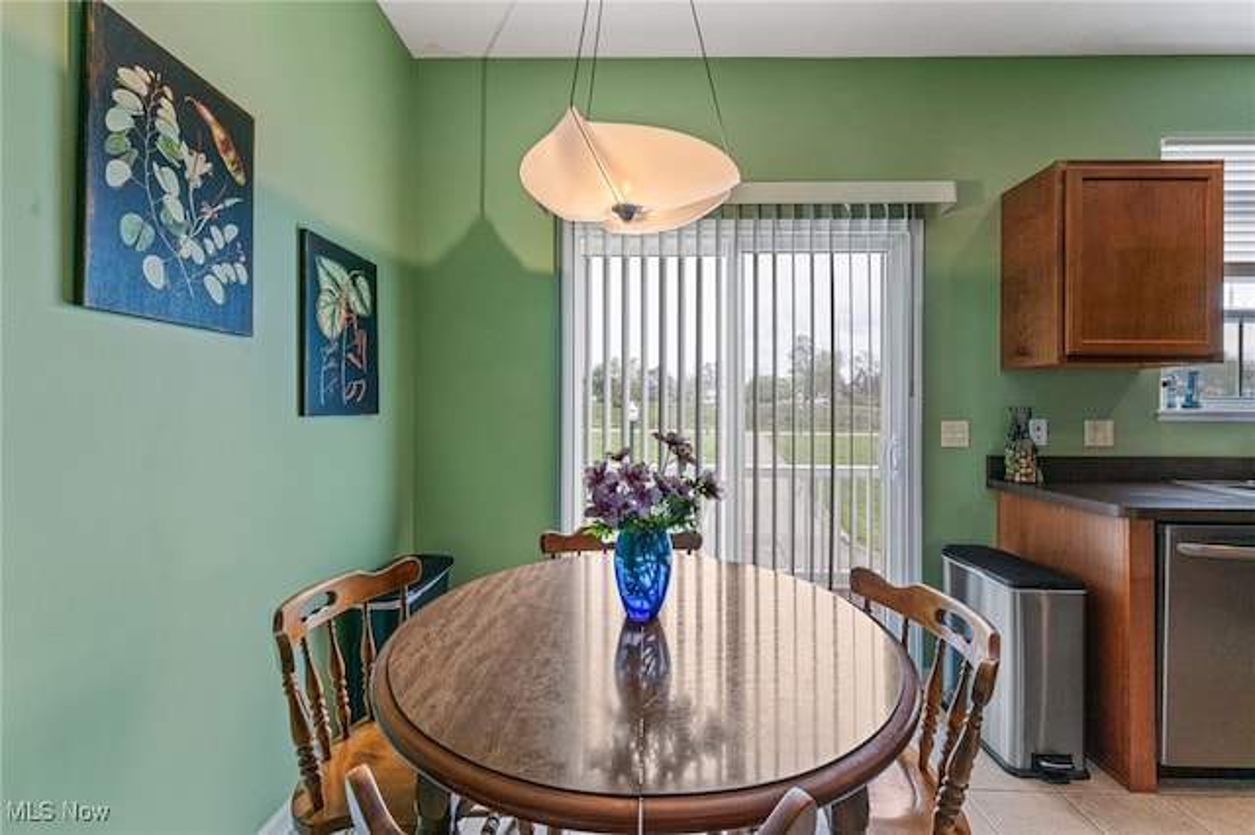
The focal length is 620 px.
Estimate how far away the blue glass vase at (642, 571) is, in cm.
134.7
